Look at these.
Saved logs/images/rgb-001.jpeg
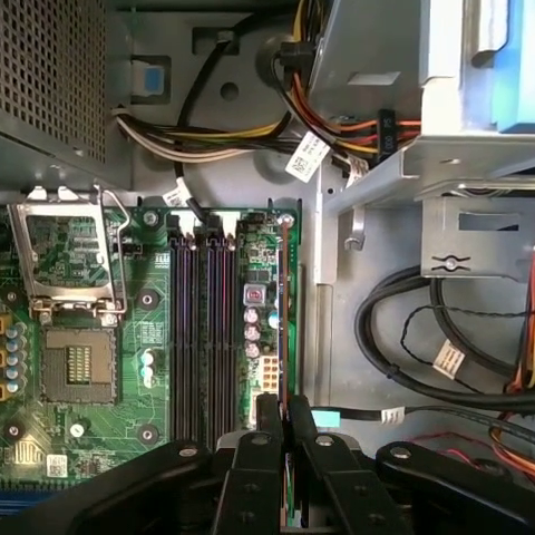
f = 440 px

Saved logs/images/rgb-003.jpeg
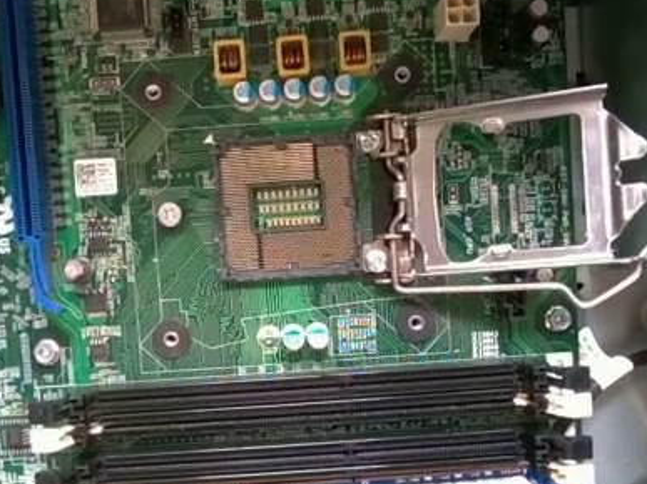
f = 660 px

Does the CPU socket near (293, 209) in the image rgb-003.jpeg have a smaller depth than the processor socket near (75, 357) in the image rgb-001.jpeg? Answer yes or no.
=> Yes
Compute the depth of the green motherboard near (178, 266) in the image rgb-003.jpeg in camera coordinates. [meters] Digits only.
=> 0.203
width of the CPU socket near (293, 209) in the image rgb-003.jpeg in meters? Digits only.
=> 0.040
